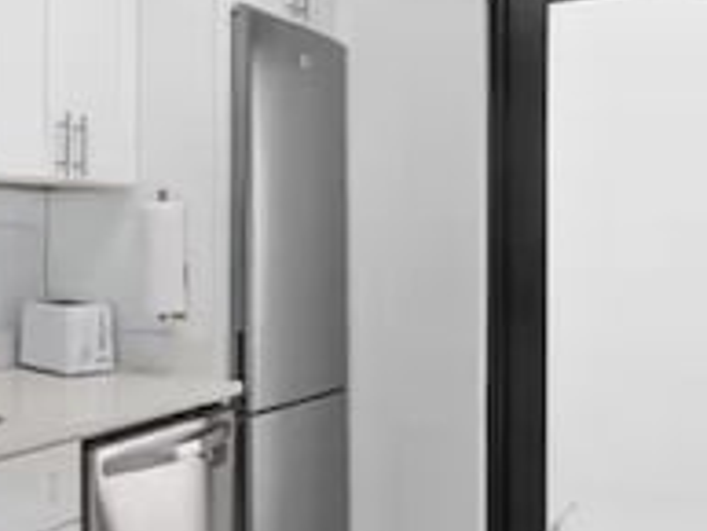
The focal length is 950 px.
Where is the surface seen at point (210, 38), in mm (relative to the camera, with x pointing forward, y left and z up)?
(2596, 403, 625)

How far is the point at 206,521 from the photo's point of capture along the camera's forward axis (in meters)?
2.38

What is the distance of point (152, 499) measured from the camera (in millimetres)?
2157

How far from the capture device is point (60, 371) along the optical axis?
2.47m

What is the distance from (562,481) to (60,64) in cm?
188

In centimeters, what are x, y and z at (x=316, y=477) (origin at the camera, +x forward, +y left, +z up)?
(292, 14, -63)

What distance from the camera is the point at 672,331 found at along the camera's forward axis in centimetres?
297

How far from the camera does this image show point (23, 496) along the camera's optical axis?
1.77m

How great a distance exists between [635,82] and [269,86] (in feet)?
3.35

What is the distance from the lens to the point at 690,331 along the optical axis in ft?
9.69

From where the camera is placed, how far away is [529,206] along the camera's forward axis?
121 inches

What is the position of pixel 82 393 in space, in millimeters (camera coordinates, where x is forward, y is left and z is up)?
(2265, 671, -320)

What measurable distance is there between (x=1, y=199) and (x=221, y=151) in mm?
635

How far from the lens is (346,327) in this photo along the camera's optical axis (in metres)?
3.13

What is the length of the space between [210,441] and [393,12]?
1518 mm

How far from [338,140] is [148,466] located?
1327 mm

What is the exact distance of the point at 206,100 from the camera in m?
2.60

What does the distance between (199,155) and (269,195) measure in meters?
0.22
